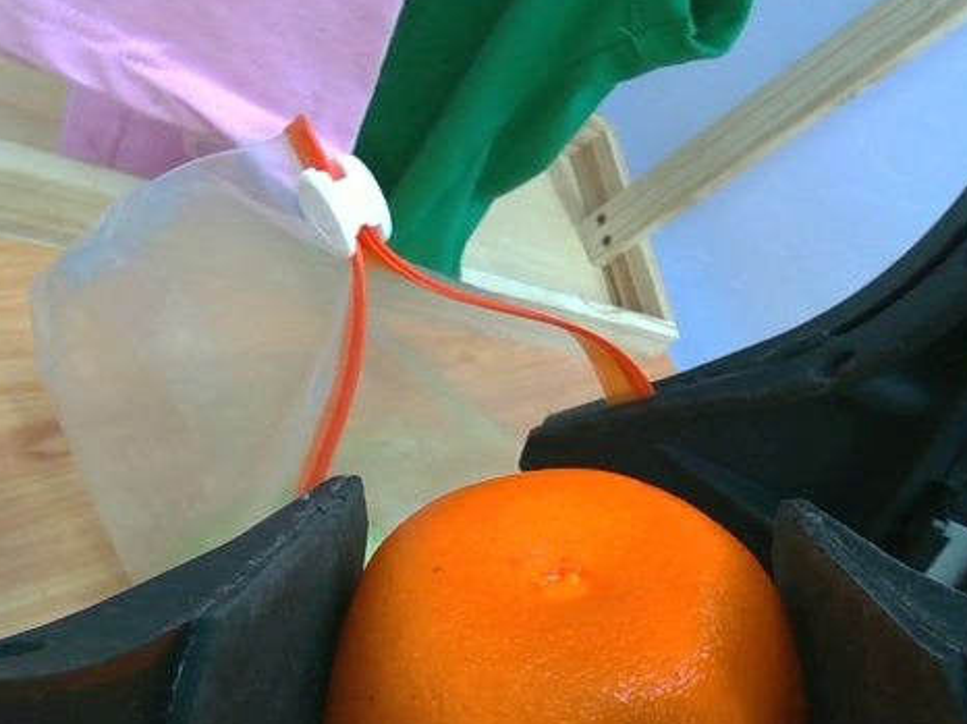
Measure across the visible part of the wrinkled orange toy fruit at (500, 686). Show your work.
Actual span: about 6.5 cm
Edges: (330, 686), (799, 686)
Apparent span = 799 - 330 = 469 px
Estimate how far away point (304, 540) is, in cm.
11.4
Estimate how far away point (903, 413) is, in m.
0.154
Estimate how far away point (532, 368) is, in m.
0.623
